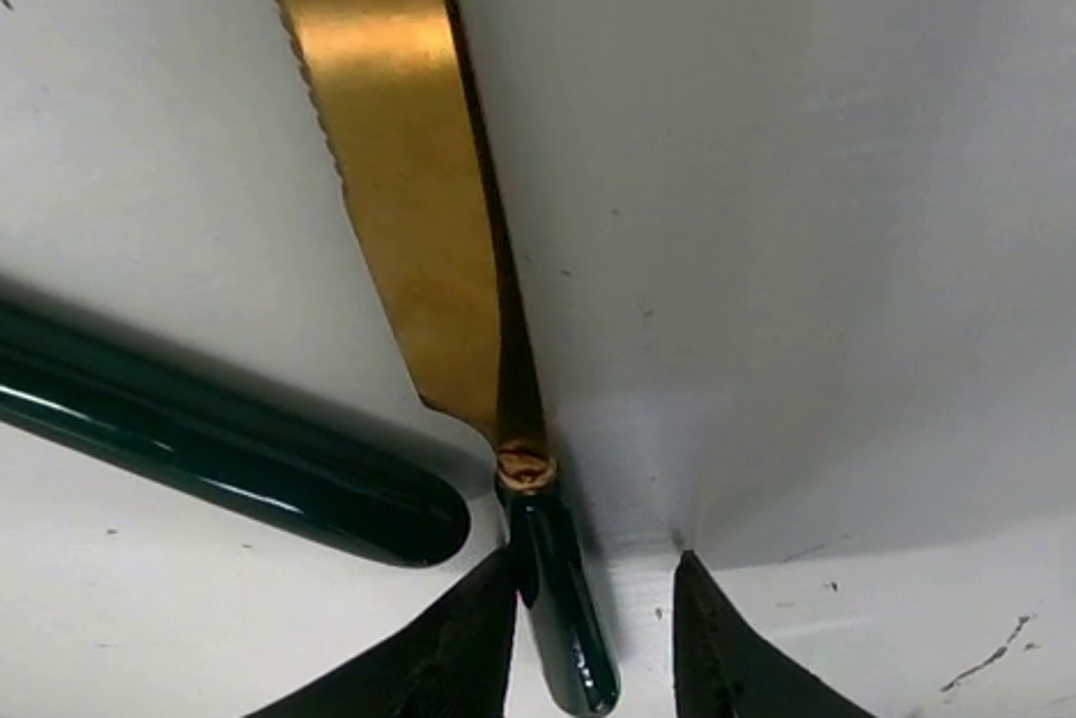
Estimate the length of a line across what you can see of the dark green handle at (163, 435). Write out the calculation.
Actual size ≈ 1.4 cm
Endpoints: (147, 477), (187, 374)
Size in pixels = √((187 - 147)² + (477 - 374)²) = 110 px
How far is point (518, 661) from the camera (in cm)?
18.6
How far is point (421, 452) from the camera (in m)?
0.123
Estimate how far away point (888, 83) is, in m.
0.078
